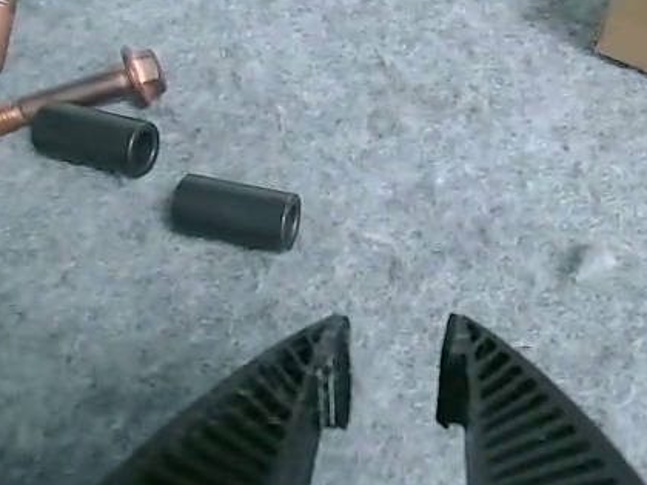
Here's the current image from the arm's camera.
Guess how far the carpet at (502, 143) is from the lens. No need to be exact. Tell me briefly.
From the viewpoint of this photo, the carpet at (502, 143) is 0.23 meters away.
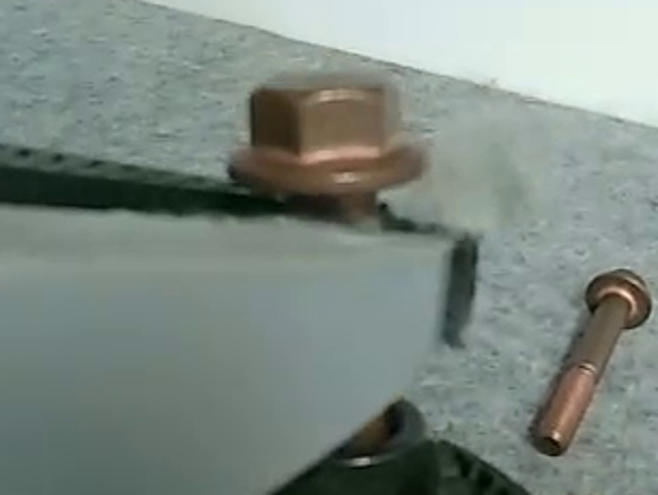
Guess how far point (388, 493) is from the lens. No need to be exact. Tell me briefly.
From the viewpoint of this photo, point (388, 493) is 0.11 meters away.
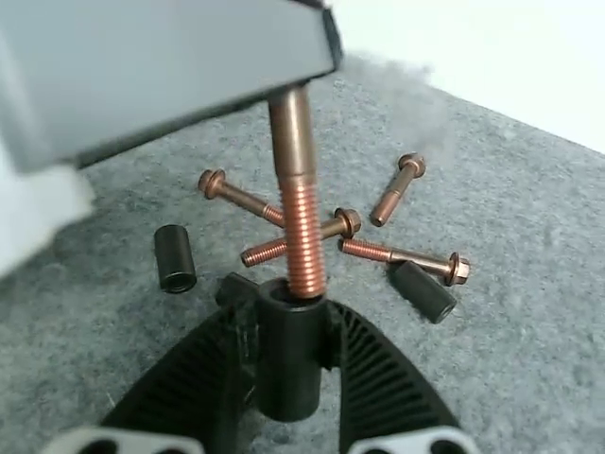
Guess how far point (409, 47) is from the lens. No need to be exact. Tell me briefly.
From the viewpoint of this photo, point (409, 47) is 0.42 meters away.
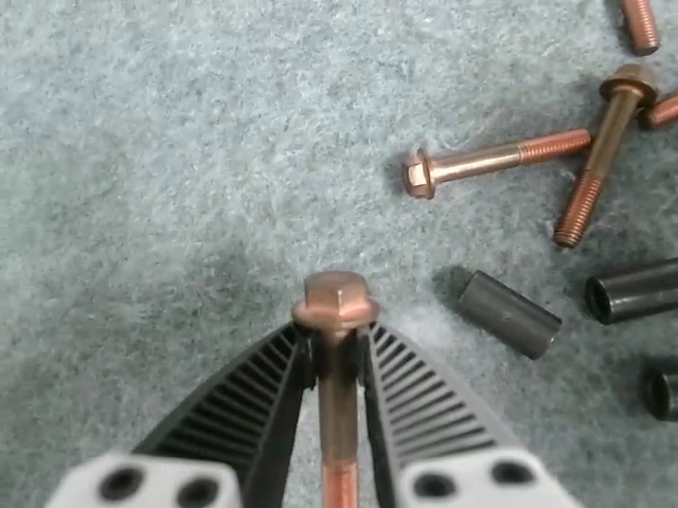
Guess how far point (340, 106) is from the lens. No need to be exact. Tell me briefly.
From the viewpoint of this photo, point (340, 106) is 0.21 meters away.
